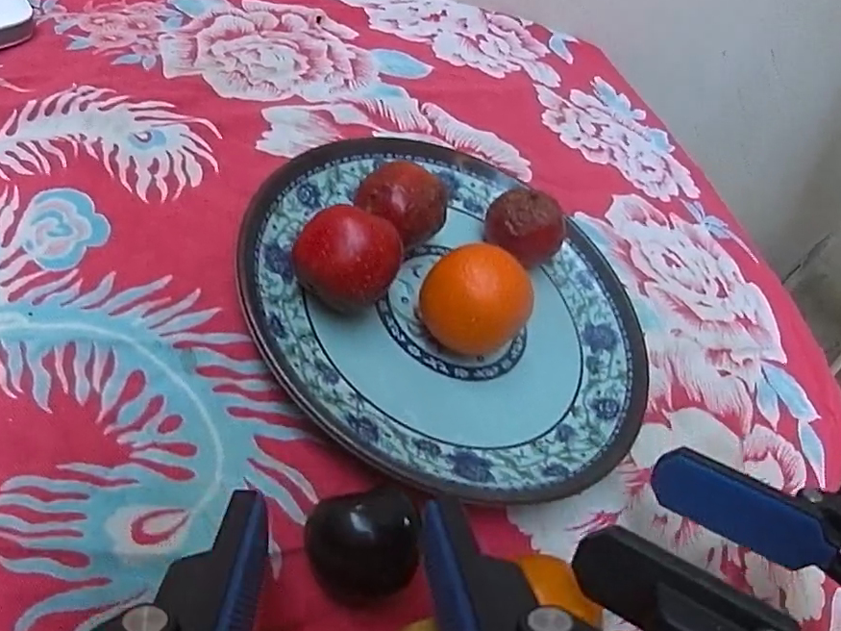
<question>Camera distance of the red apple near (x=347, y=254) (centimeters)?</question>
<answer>16.1 centimeters</answer>
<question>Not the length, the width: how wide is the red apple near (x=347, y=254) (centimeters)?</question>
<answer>3.0 centimeters</answer>
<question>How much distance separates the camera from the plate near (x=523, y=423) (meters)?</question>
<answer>0.178 meters</answer>
